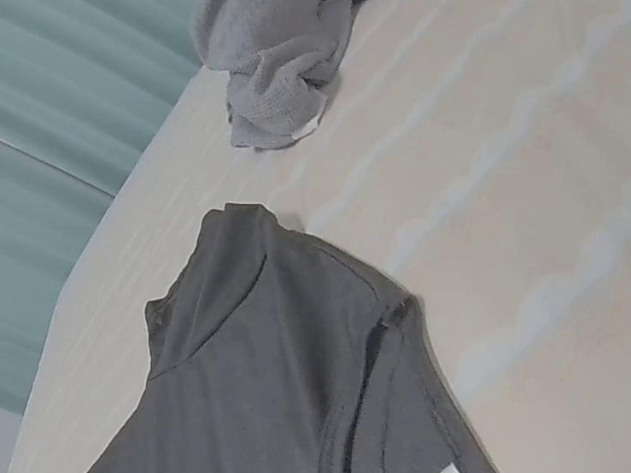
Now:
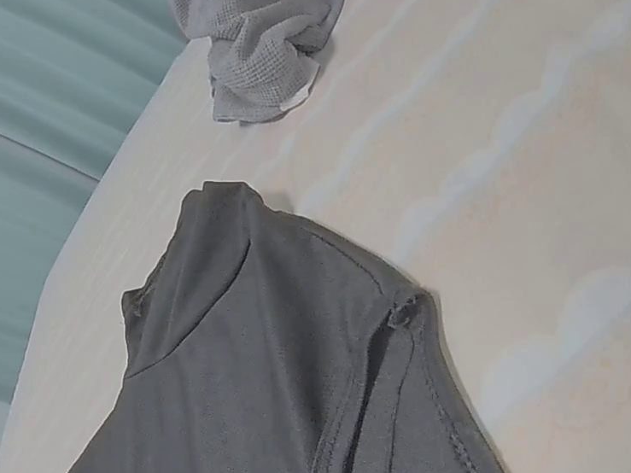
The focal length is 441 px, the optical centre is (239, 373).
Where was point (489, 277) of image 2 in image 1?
[464, 284]
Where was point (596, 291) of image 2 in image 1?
[546, 293]
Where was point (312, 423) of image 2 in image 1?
[320, 408]
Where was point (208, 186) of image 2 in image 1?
[229, 207]
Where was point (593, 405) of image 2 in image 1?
[542, 381]
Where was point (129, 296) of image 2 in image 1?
[151, 306]
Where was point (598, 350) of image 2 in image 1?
[547, 338]
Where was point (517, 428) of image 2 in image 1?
[484, 401]
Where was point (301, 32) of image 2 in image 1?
[312, 67]
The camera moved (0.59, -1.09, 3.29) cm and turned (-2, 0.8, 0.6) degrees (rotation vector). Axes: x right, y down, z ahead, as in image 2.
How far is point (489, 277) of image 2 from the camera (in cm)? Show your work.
Match in image 1: (464, 284)
Lens distortion: too large to triangulate
Depth by eye ≈ 12.9 cm
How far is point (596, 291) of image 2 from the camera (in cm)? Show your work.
Match in image 1: (546, 293)
Lens distortion: too large to triangulate
Depth by eye ≈ 9.9 cm
